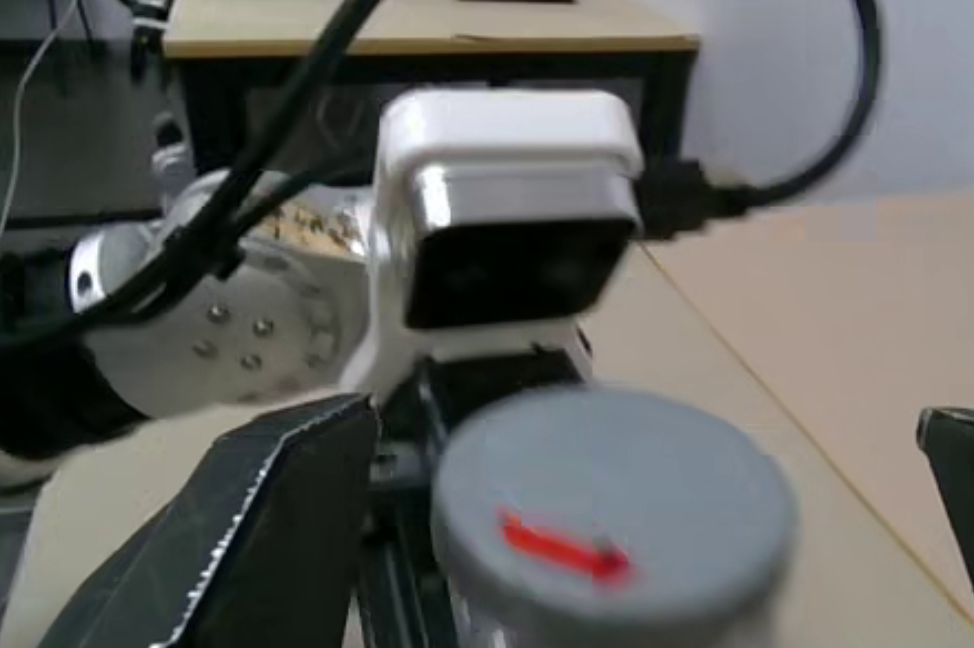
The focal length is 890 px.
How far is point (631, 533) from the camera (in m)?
0.106
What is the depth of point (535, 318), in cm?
18.5
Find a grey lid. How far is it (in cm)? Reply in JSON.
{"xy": [595, 471], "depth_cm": 11.4}
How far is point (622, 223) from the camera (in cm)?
16.2
